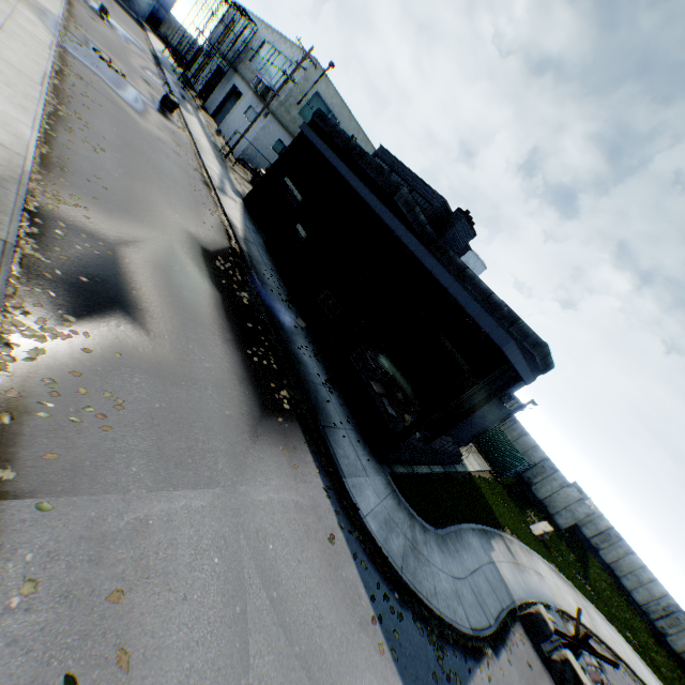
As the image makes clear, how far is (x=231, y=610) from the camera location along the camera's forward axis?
17.4ft

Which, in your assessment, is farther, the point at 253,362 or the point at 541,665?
the point at 541,665

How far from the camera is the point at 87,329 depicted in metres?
6.73

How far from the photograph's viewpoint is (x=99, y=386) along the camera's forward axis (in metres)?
6.11

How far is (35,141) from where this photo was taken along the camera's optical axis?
30.2 ft

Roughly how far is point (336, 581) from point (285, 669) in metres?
2.11

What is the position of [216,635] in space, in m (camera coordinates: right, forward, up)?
(-1.81, 4.93, -4.22)

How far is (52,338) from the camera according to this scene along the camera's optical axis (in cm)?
603

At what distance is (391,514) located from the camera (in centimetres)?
1042

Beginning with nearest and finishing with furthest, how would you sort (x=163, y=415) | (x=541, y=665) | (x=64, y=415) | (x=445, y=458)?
1. (x=64, y=415)
2. (x=163, y=415)
3. (x=541, y=665)
4. (x=445, y=458)

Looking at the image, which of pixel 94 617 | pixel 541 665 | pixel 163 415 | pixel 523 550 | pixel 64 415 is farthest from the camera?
pixel 523 550

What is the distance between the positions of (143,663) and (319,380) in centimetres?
921

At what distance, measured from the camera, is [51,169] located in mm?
9289

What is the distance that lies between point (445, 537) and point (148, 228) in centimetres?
1464

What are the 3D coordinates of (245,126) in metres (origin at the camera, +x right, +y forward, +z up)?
(-8.52, 30.12, 18.97)

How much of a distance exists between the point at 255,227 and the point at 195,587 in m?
18.7

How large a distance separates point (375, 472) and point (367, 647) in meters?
4.95

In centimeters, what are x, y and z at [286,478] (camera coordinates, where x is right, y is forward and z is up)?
(-135, 823, -328)

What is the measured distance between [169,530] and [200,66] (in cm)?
4161

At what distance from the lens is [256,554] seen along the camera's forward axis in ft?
20.6

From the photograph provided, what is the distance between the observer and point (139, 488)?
5.48 metres

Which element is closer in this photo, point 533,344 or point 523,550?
point 533,344

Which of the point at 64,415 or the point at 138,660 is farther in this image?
the point at 64,415
